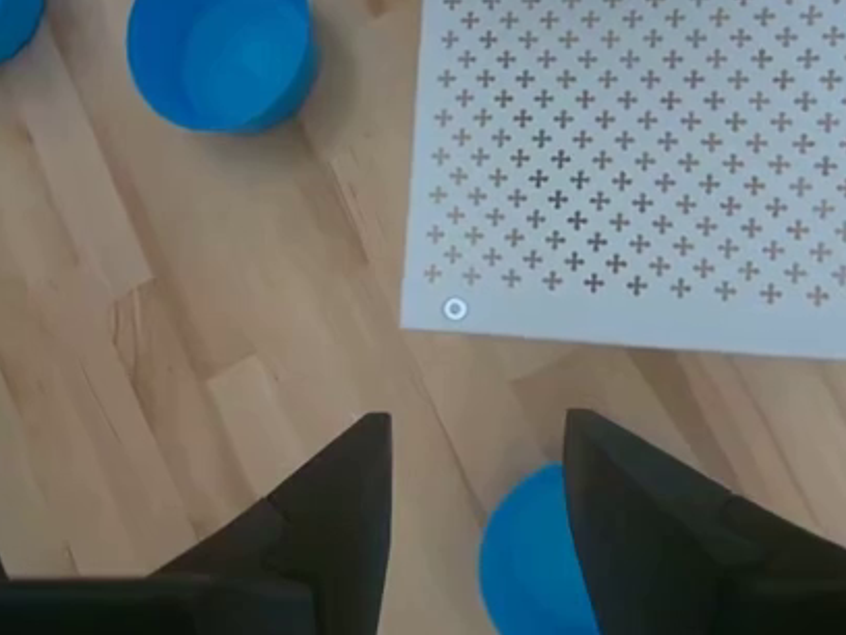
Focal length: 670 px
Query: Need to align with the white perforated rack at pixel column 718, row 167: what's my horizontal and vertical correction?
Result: 10.3 cm right and 2.3 cm up
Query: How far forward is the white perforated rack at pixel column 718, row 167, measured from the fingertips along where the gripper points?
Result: 16.2 cm
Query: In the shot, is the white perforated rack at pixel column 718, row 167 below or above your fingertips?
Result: above
